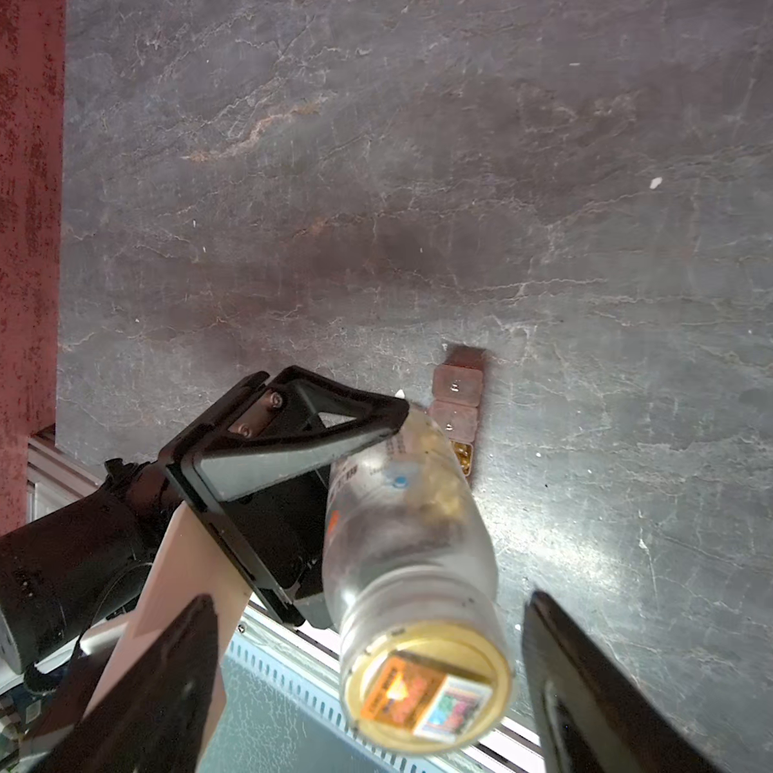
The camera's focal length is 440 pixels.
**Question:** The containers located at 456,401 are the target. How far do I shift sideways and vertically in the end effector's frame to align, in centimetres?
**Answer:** right by 7.9 cm, then down by 9.0 cm

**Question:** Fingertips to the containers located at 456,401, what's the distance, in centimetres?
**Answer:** about 27.5 cm

